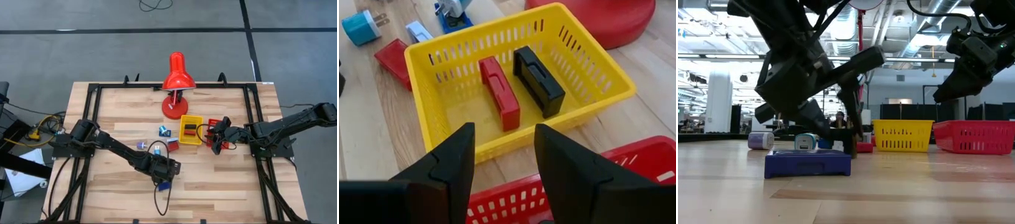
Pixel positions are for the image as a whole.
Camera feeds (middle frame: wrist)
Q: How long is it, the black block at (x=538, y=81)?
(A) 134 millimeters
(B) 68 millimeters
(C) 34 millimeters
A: B
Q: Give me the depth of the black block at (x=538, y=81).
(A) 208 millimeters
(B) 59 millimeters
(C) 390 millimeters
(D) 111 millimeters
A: A
